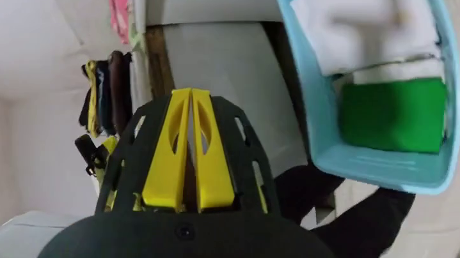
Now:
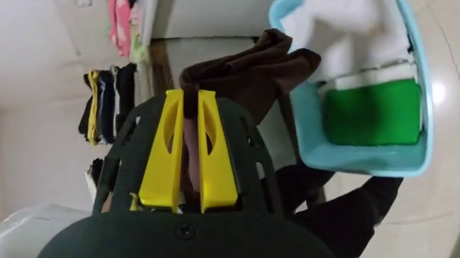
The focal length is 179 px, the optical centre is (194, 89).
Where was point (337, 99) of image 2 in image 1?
[355, 95]
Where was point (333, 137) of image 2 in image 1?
[349, 138]
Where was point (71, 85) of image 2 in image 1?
[77, 75]
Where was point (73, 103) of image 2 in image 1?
[81, 92]
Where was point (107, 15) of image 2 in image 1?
[106, 3]
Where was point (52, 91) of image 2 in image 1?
[58, 81]
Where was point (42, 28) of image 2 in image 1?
[42, 20]
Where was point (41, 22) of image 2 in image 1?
[41, 14]
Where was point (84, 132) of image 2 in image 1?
[84, 124]
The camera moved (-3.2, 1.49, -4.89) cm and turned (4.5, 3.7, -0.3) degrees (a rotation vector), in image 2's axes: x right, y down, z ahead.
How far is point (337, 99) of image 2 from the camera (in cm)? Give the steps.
Same point in image 1: (355, 95)
Lens distortion: too large to triangulate
Estimated depth ≈ 40.9 cm
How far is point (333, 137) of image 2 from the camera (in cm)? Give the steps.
Same point in image 1: (349, 138)
Lens distortion: too large to triangulate
Estimated depth ≈ 42.5 cm
